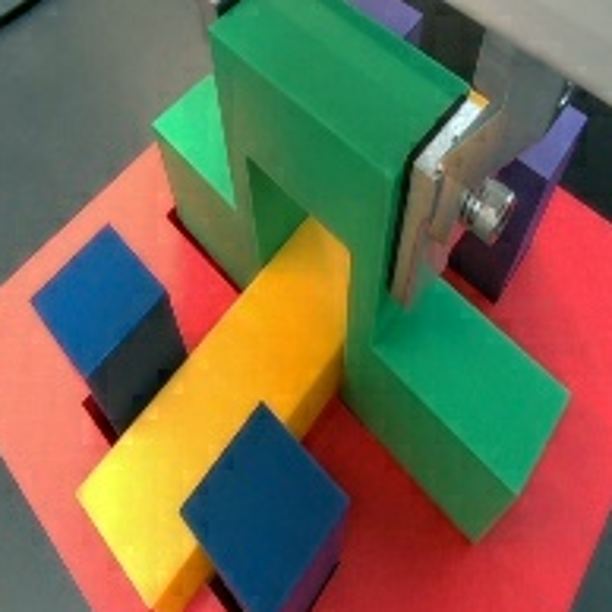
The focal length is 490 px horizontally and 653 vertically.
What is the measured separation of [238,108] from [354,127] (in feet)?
0.14

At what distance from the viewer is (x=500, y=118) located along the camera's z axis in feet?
0.32

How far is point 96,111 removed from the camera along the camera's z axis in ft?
1.09

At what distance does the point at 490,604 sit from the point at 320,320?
90 millimetres

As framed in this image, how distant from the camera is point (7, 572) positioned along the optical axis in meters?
0.22

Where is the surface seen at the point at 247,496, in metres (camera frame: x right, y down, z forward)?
(-0.014, 0.035, 0.122)

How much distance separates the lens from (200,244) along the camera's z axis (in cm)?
24.6

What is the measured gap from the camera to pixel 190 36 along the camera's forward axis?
36.5cm

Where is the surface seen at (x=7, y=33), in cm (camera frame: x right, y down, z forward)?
(-22.9, -15.7, 36.9)

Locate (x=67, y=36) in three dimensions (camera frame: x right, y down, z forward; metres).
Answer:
(-0.181, -0.154, 0.367)

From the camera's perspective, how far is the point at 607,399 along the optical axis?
19.0 centimetres

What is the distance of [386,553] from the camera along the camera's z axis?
6.63 inches

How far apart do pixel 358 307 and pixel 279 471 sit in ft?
0.14

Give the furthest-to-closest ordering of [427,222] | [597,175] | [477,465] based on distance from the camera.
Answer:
[597,175]
[477,465]
[427,222]

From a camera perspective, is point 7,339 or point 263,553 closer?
point 263,553

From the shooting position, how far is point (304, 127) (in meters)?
0.12

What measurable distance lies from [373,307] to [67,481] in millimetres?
123

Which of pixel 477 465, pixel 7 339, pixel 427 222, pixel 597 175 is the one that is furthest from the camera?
pixel 597 175

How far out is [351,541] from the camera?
0.559ft

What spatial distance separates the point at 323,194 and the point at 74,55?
31.3 cm

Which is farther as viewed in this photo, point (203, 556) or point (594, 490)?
point (594, 490)

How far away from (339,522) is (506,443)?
0.172ft

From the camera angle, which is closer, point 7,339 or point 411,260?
point 411,260
